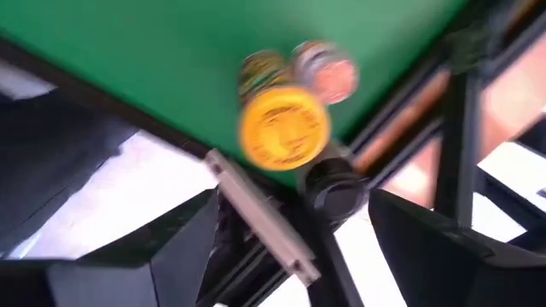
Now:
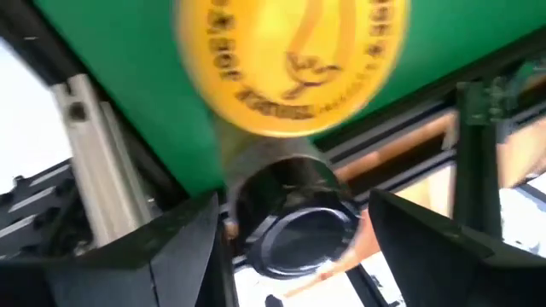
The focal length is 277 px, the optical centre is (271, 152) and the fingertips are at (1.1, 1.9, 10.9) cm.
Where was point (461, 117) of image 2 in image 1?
[451, 68]
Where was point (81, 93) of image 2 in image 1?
[214, 159]
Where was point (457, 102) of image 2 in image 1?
[449, 54]
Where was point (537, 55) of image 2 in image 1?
out of view
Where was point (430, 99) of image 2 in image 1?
[426, 63]
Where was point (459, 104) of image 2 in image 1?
[450, 56]
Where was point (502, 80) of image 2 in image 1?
[478, 22]
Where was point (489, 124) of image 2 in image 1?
[470, 71]
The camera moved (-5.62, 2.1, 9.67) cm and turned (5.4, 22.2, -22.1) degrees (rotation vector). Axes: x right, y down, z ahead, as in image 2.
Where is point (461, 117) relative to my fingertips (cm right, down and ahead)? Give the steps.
Same point in image 1: (451, 68)
Lens distortion: small
Without the rotation = (451, 68) rotated by (-5.4, -22.2, 22.1) degrees = (335, 149)
Disparity in x = 335 - 461 = -126 px
Pixels from centre = 335 - 271 = 64 px
Depth = (focal length × move right - pixels from centre × move ahead) / disparity = (277 × (-5.62) - 64 × 9.67) / (-126) = (-1556.74 - 618.88) / (-126) = -2175.62 / (-126) = 17.3 cm
Right of the camera = (x - centre x) × depth / focal length = (461 - 271) × 17.3 / 277 = 11.9 cm
Down from the camera = (y - centre y) × depth / focal length = (117 - 152) × 17.3 / 277 = -2.2 cm
From the fingertips = (right, down, depth) - fingertips = (11.9, -2.2, 17.3) - (1.1, 1.9, 10.9) = (10.8, -4.1, 6.4) cm
Between the fingers? no
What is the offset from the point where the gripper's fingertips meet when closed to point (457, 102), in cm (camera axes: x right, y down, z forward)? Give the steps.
Same point in image 1: (449, 54)
Lens distortion: small
Without the rotation = (449, 54) rotated by (-5.4, -22.2, 22.1) degrees = (337, 137)
Disparity in x = 337 - 457 = -120 px
Pixels from centre = 337 - 271 = 66 px
Depth = (focal length × move right - pixels from centre × move ahead) / disparity = (277 × (-5.62) - 66 × 9.67) / (-120) = (-1556.74 - 638.22) / (-120) = -2194.96 / (-120) = 18.3 cm
Right of the camera = (x - centre x) × depth / focal length = (457 - 271) × 18.3 / 277 = 12.3 cm
Down from the camera = (y - centre y) × depth / focal length = (102 - 152) × 18.3 / 277 = -3.3 cm
From the fingertips = (right, down, depth) - fingertips = (12.3, -3.3, 18.3) - (1.1, 1.9, 10.9) = (11.2, -5.2, 7.4) cm
Between the fingers? no
